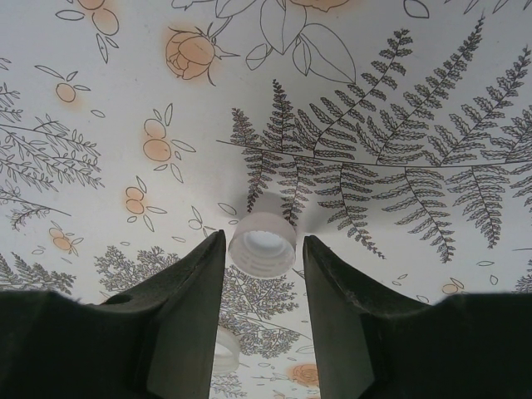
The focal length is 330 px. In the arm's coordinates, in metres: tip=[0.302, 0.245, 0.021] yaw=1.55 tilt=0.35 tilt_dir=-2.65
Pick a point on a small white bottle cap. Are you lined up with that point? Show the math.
Small white bottle cap: at (263, 243)
Spot straight below the gripper: (263, 240)
Offset right in the picture ≈ -0.001 m
Offset up in the picture ≈ -0.002 m
Picture right, in the arm's axes = (cos(yaw), sin(yaw)) = (cos(1.55), sin(1.55)) = (0.021, 1.000)
Picture up, in the arm's axes = (-sin(yaw), cos(yaw)) = (-1.000, 0.021)
Move = offset right · picture right + offset up · picture up = -0.001 · (0.021, 1.000) + (-0.002) · (-1.000, 0.021) = (0.002, -0.001) m
Target = tip + move = (0.302, 0.245) + (0.002, -0.001) = (0.304, 0.244) m
Distance to move = √(0.002² + (-0.001)²) = 0.002 m
Lined up (within 0.02 m)? 0.002 < 0.02, so yes
